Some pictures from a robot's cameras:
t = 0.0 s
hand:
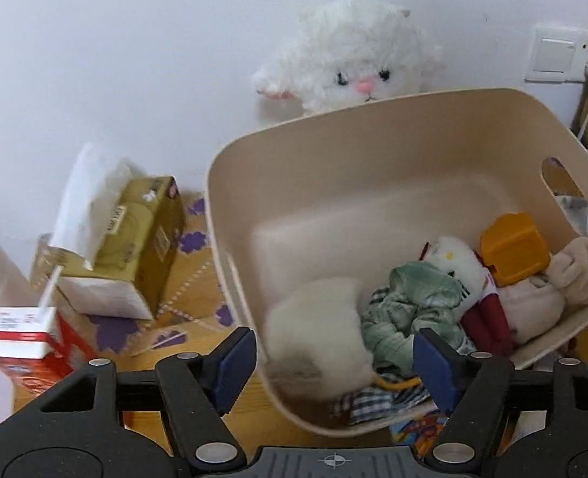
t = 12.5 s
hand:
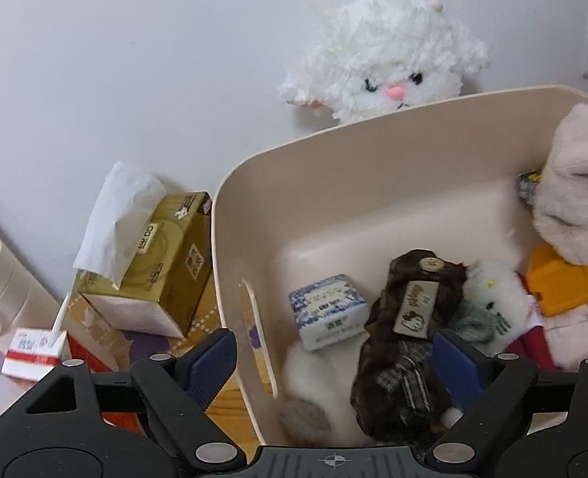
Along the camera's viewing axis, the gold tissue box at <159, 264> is 333mm out.
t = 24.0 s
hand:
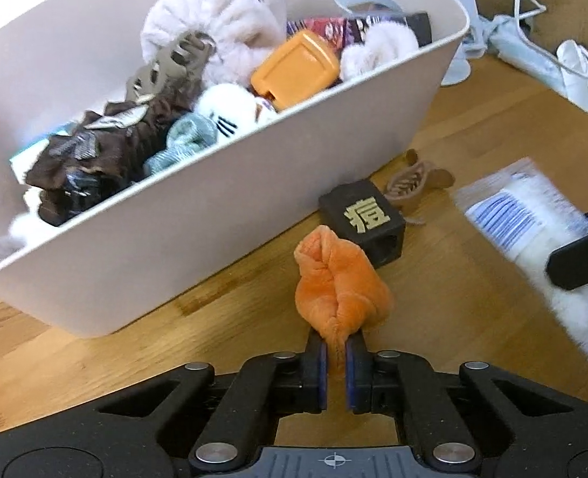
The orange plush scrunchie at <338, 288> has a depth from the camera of 138mm.
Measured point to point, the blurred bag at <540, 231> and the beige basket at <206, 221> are 151mm apart.
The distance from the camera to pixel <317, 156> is 181mm.
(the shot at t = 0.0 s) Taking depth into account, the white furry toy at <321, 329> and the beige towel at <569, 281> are 186mm apart.
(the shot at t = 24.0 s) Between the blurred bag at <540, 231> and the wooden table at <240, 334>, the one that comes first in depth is the blurred bag.
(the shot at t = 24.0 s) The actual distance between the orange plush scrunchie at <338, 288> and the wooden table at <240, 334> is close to 90mm.
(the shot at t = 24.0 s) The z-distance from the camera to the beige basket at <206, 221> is 169mm.
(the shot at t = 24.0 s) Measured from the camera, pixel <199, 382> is 88mm away.
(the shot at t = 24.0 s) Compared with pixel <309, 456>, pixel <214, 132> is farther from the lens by 158mm.
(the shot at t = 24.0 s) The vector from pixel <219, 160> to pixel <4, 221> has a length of 157mm.
